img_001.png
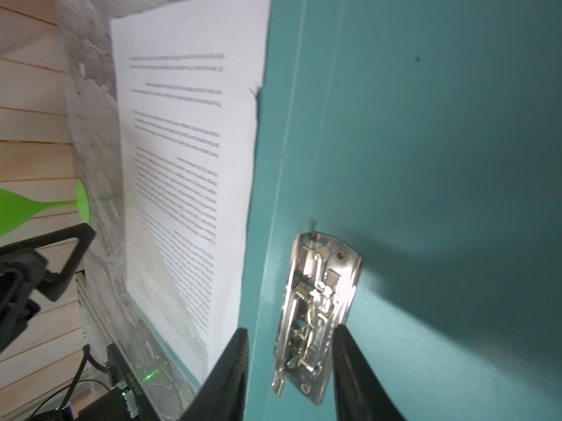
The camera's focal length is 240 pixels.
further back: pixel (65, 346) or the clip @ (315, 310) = Pixel (65, 346).
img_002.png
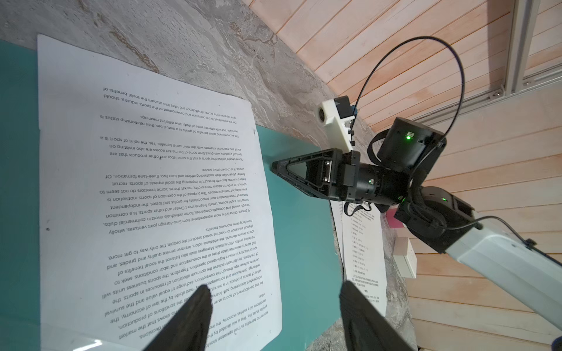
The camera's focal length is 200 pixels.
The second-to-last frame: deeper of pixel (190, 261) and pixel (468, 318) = Pixel (190, 261).
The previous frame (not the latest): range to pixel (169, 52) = 18 centimeters.
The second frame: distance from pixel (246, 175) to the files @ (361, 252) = 36 centimeters.
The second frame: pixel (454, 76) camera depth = 59 centimeters.
